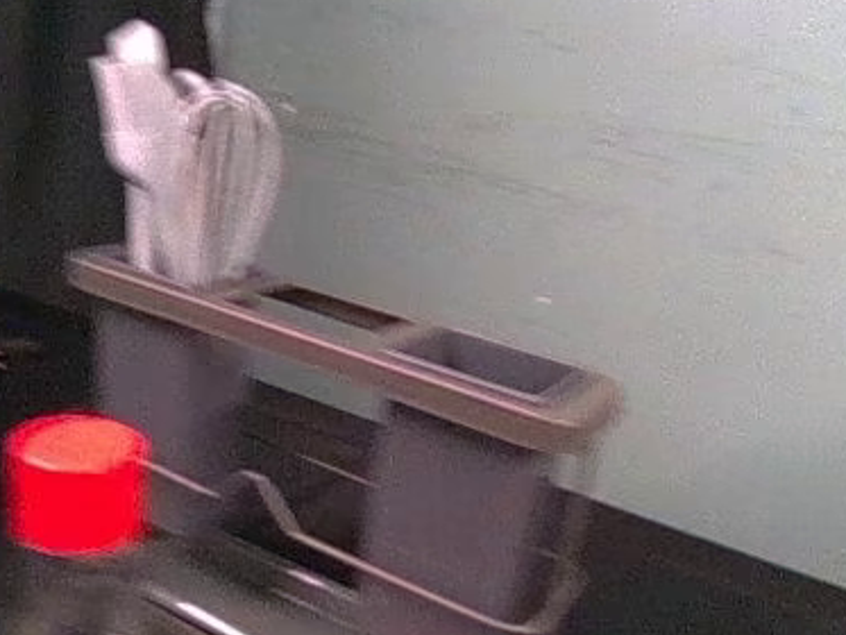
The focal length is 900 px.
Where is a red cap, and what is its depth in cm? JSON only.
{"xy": [69, 466], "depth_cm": 19.7}
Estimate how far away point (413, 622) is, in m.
0.344
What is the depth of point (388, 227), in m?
0.957
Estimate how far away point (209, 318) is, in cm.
35.3
